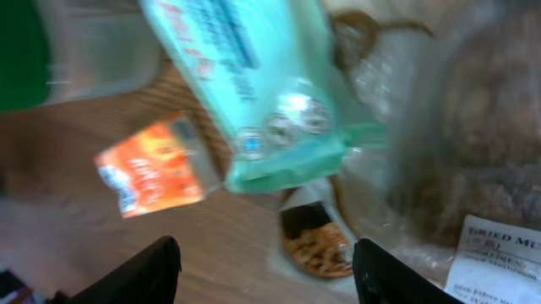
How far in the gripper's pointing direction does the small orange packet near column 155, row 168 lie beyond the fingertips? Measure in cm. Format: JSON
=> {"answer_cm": 6.6}
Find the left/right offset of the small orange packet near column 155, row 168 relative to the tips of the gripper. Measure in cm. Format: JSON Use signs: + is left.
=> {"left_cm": 6.5}
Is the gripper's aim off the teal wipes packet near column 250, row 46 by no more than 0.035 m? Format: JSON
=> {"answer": false}
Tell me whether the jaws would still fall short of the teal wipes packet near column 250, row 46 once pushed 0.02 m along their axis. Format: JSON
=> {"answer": true}
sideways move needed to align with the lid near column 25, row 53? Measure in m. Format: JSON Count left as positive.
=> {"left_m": 0.090}
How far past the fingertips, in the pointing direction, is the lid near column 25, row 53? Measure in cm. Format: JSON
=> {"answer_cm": 3.4}
